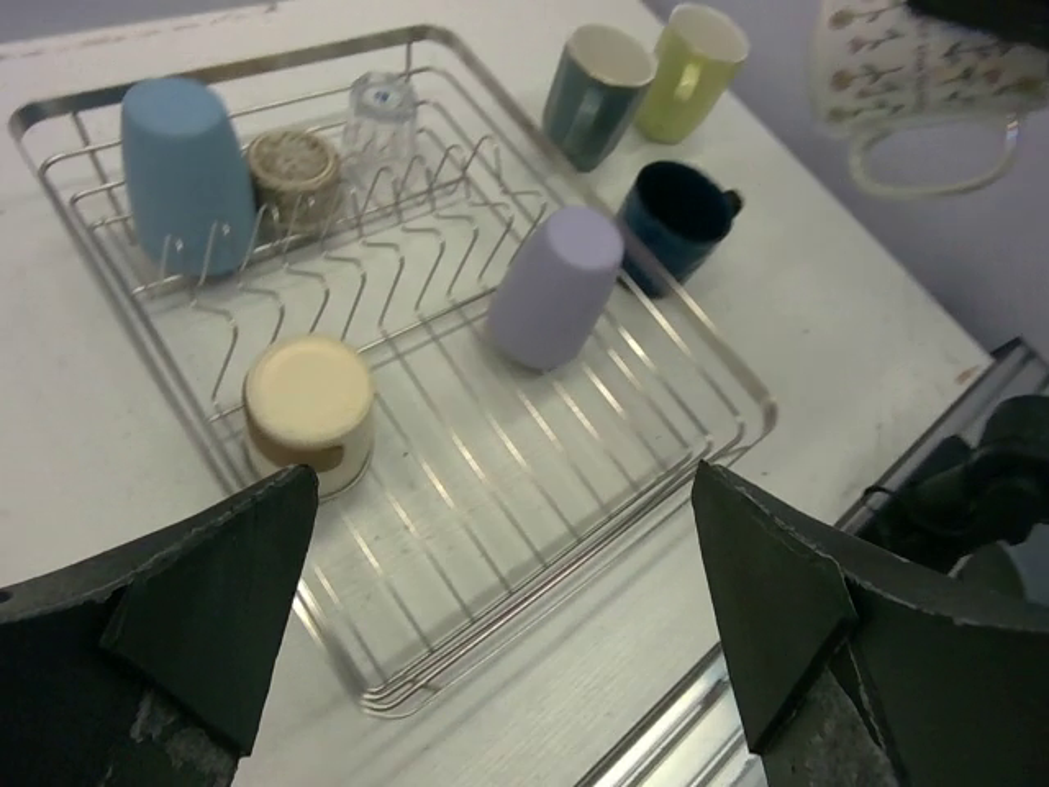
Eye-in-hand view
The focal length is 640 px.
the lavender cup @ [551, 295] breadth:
7 cm
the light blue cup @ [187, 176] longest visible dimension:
12 cm
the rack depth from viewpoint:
46 cm
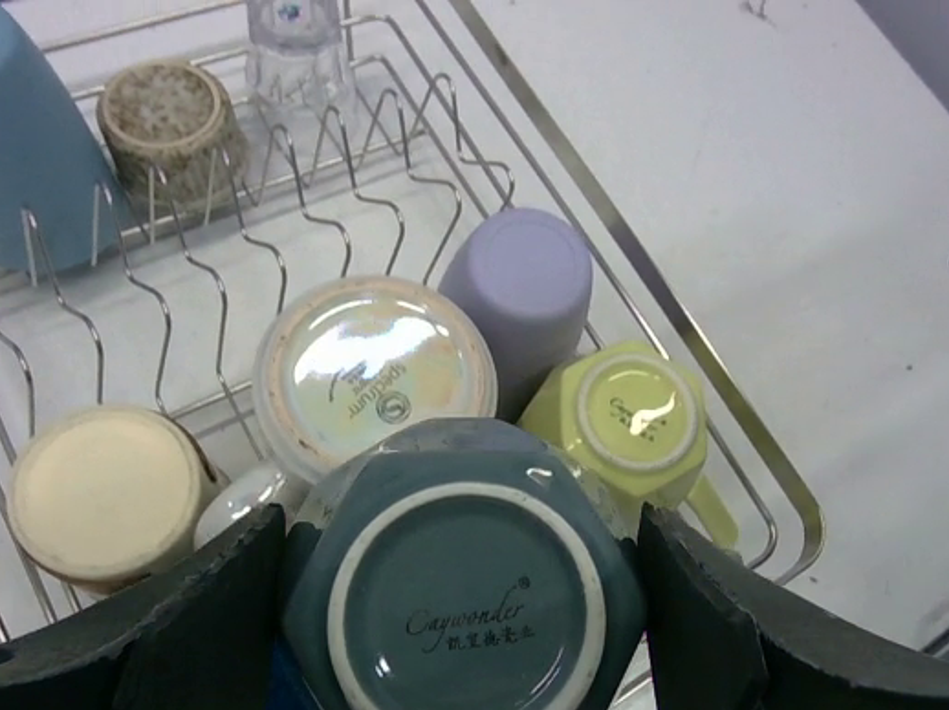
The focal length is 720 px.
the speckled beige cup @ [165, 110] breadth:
6 cm
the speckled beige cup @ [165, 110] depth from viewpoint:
36 cm
